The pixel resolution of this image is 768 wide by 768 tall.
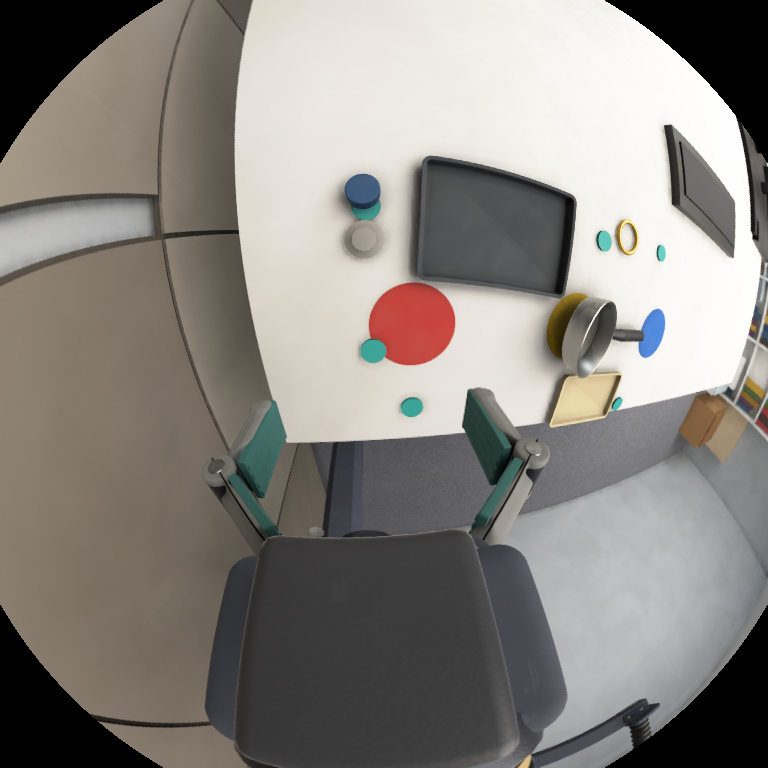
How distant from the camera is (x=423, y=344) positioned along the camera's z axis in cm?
33.1

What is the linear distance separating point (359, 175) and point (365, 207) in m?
0.04

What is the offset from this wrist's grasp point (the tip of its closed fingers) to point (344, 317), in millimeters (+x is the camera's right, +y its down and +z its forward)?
(-41, -95, 175)

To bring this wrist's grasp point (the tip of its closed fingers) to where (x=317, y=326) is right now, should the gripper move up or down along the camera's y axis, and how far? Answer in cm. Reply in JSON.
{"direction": "up", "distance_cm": 8.5}

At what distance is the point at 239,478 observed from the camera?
85mm

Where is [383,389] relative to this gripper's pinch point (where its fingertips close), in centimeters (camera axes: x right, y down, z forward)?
(0.5, -0.8, 22.8)

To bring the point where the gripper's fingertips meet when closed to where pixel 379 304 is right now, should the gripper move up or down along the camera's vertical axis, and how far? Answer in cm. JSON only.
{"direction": "up", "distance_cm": 10.8}

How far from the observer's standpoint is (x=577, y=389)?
1.251 feet

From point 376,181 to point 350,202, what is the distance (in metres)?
0.04

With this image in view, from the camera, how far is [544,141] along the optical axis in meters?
0.19

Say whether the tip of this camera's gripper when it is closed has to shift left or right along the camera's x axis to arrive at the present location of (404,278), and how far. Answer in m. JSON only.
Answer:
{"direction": "right", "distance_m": 0.029}

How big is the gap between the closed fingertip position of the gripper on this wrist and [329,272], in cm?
21.1

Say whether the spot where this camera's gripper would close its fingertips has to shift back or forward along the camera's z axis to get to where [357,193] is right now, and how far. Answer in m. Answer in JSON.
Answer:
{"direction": "forward", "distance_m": 0.083}

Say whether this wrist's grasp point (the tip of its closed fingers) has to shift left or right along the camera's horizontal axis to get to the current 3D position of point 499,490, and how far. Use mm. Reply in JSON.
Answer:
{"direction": "right", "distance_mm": 43}

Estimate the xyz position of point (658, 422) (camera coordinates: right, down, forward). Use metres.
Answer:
(2.687, 0.377, 1.596)

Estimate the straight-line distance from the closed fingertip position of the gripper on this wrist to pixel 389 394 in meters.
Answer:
0.23

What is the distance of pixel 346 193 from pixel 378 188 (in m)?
0.03

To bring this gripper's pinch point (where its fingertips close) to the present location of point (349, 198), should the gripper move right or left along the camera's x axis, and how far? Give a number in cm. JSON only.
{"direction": "left", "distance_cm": 2.8}

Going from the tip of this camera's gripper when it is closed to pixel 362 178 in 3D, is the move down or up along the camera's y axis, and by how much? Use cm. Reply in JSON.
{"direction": "up", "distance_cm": 22.2}

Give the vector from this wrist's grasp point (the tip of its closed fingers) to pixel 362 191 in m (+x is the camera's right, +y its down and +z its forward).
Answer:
(-0.016, -0.207, 0.082)
